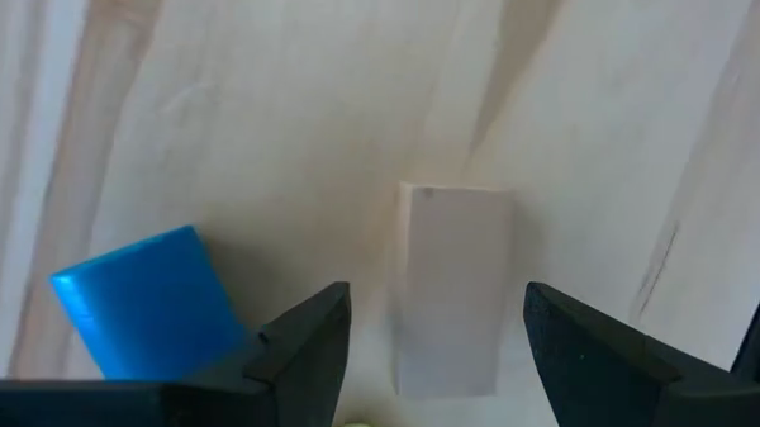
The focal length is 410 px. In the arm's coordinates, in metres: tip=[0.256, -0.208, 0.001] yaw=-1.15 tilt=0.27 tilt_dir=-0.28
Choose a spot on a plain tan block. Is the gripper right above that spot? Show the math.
Plain tan block: pixel (452, 290)
Going straight down, the gripper lands at: (437, 292)
Error right in the picture ~ 0.004 m
Error up in the picture ~ 0.000 m
Picture right, in the arm's axes = (cos(yaw), sin(yaw)) = (cos(-1.15), sin(-1.15)) = (0.408, -0.913)
Picture up, in the arm's axes = (-sin(yaw), cos(yaw)) = (0.913, 0.408)
Move = error right * picture right + error up * picture up = 0.004 * (0.408, -0.913) + 0.000 * (0.913, 0.408) = (0.002, -0.004) m
Goal = tip + move = (0.256, -0.208) + (0.002, -0.004) = (0.258, -0.212) m
Length of the move = sqrt(0.002**2 + (-0.004)**2) = 0.004 m
Lined up (within 0.02 m)? 0.004 < 0.02, so yes
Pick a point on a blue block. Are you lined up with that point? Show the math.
Blue block: pixel (145, 304)
Going straight down, the gripper lands at: (437, 292)
Error right in the picture ~ -0.072 m
Error up in the picture ~ 0.005 m (measured in the arm's xy plane; from this camera angle, the point appears below the landing spot)
Picture right, in the arm's axes = (cos(yaw), sin(yaw)) = (cos(-1.15), sin(-1.15)) = (0.408, -0.913)
Picture up, in the arm's axes = (-sin(yaw), cos(yaw)) = (0.913, 0.408)
Move = error right * picture right + error up * picture up = -0.072 * (0.408, -0.913) + 0.005 * (0.913, 0.408) = (-0.025, 0.068) m
Goal = tip + move = (0.256, -0.208) + (-0.025, 0.068) = (0.231, -0.140) m
Length of the move = sqrt((-0.025)**2 + 0.068**2) = 0.072 m
Lined up (within 0.02 m)? 0.072 >= 0.02, so no
